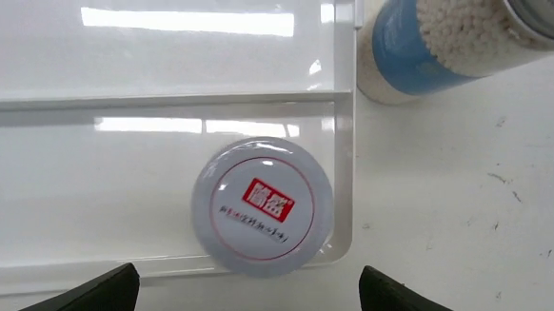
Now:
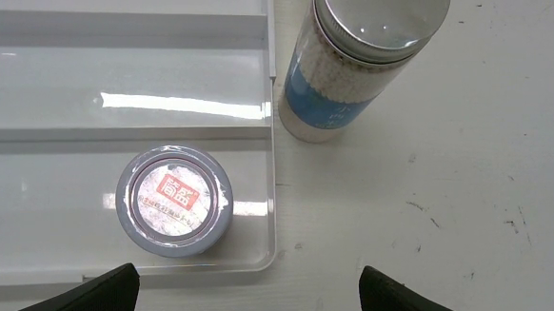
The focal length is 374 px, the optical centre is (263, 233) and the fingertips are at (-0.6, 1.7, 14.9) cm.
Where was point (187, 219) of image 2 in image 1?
[280, 233]
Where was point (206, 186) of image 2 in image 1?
[301, 192]
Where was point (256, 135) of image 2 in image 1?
[326, 97]
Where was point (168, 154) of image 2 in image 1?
[255, 153]
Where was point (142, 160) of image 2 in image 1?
[222, 159]
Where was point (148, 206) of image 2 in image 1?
[233, 219]
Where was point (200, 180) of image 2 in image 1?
[293, 183]
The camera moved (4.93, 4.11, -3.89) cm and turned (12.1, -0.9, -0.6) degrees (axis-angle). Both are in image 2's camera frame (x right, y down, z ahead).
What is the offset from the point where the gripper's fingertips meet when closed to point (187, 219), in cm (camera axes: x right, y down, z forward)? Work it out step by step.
Match in image 1: (280, 233)
Lens distortion: small
Without the rotation = (280, 233) rotated by (-12.1, 0.9, 0.6) degrees = (286, 313)
Parallax in x = 286 − 187 = 99 px
Pixels from centre = 286 − 263 = 23 px
Depth = (focal length × move right − pixels from centre × move ahead) ÷ parallax = (374 × 4.93 − 23 × (-3.89)) ÷ 99 = (1843.82 − (-89.47)) ÷ 99 = 1933.29 ÷ 99 = 19.5 cm
Right of the camera = (x − centre x) × depth ÷ focal length = (187 − 263) × 19.5 ÷ 374 = -4.0 cm
Down from the camera = (y − centre y) × depth ÷ focal length = (219 − 233) × 19.5 ÷ 374 = -0.7 cm
Offset = (right, down, depth) − fingertips = (-4.0, -0.7, 19.5) − (-0.6, 1.7, 14.9) = (-3.4, -2.4, 4.6) cm
Between the fingers? no
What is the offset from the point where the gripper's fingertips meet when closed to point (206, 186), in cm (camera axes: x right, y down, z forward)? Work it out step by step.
Match in image 1: (301, 192)
Lens distortion: small
Without the rotation = (301, 192) rotated by (-12.1, 0.9, 0.6) degrees = (307, 272)
Parallax in x = 307 − 206 = 101 px
Pixels from centre = 307 − 263 = 44 px
Depth = (focal length × move right − pixels from centre × move ahead) ÷ parallax = (374 × 4.93 − 44 × (-3.89)) ÷ 101 = (1843.82 − (-171.16)) ÷ 101 = 2014.98 ÷ 101 = 20.0 cm
Right of the camera = (x − centre x) × depth ÷ focal length = (206 − 263) × 20.0 ÷ 374 = -3.0 cm
Down from the camera = (y − centre y) × depth ÷ focal length = (186 − 233) × 20.0 ÷ 374 = -2.5 cm
Offset = (right, down, depth) − fingertips = (-3.0, -2.5, 20.0) − (-0.6, 1.7, 14.9) = (-2.4, -4.2, 5.1) cm
Between the fingers? no
